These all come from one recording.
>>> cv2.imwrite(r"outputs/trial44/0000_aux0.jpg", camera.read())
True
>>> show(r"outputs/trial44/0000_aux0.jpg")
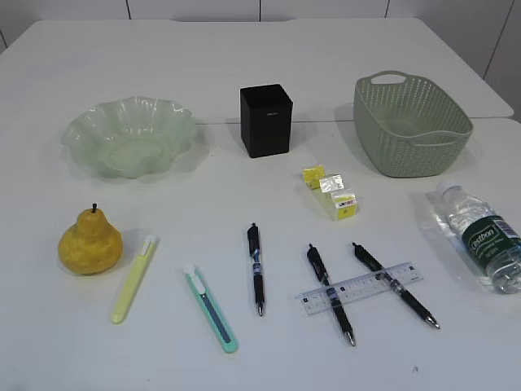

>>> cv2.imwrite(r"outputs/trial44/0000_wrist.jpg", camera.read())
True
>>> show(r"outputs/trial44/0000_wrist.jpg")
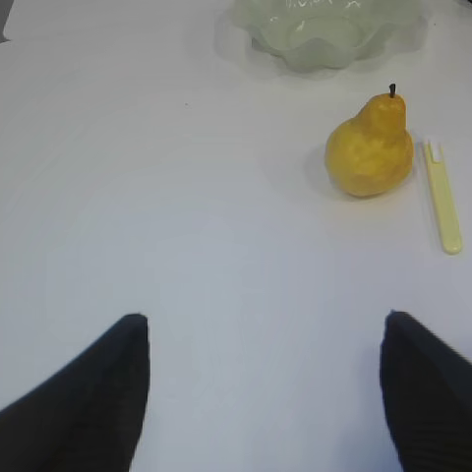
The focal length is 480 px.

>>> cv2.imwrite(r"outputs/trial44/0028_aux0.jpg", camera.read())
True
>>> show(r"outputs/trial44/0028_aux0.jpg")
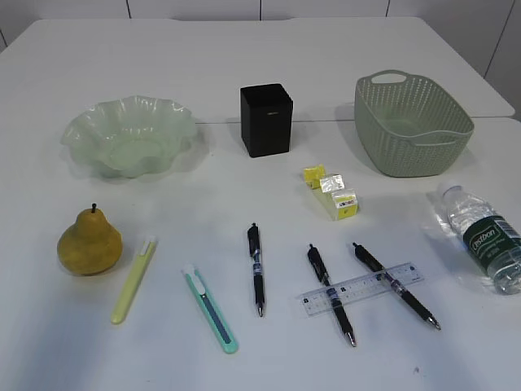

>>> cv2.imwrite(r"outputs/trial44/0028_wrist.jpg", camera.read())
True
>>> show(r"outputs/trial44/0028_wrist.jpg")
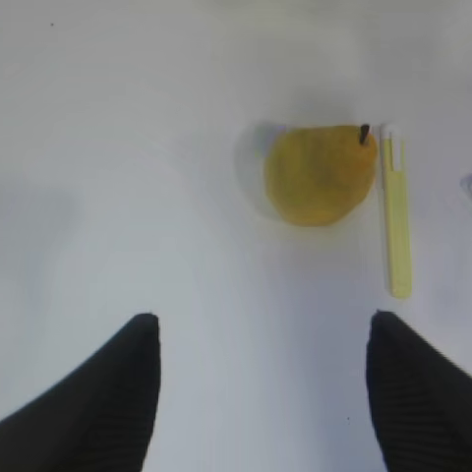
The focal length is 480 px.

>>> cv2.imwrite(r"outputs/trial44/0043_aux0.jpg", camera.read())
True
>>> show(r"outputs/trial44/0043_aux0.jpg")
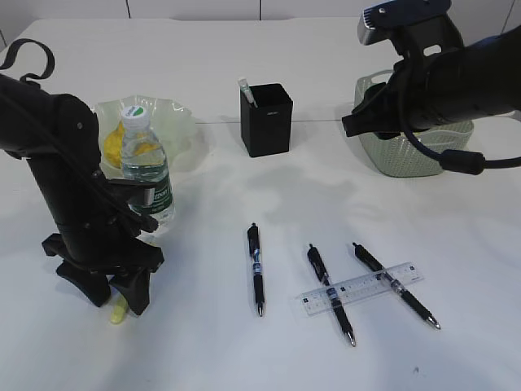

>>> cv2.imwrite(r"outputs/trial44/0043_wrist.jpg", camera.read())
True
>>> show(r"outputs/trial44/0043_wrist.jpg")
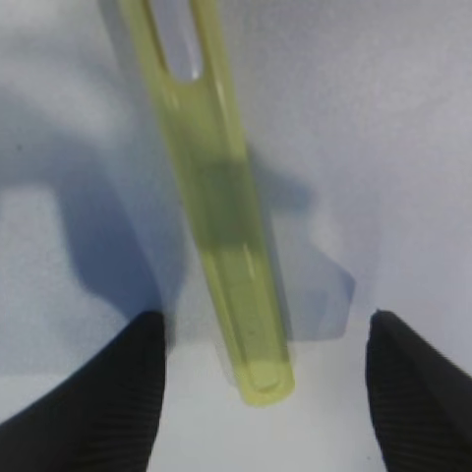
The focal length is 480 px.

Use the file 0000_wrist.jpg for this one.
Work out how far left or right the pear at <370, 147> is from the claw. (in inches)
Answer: Right: 4 in
